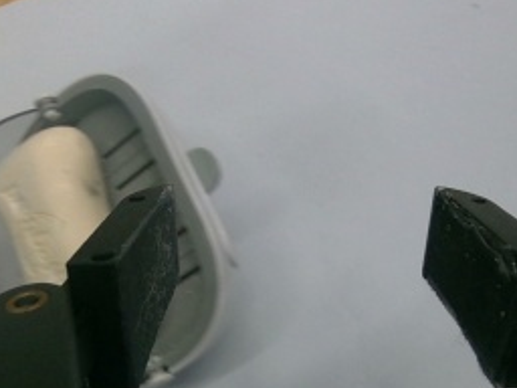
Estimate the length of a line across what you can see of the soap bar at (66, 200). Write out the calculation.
True size ≈ 4.1 cm
Opposite edges: (6, 225), (103, 186)
Apparent size = √((103 - 6)² + (225 - 186)²) = 105 px
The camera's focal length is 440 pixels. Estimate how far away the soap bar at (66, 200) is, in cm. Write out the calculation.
Distance from the camera = focal length · true size / apparent size = 440 · 4.1 / 105 = 17.2 cm
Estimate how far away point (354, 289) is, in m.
0.215
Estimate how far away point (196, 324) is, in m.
0.166
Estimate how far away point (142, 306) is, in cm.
8.6
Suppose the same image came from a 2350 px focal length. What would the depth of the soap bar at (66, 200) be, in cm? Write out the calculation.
Distance from the camera = focal length · true size / apparent size = 2350 · 4.1 / 105 = 91.8 cm
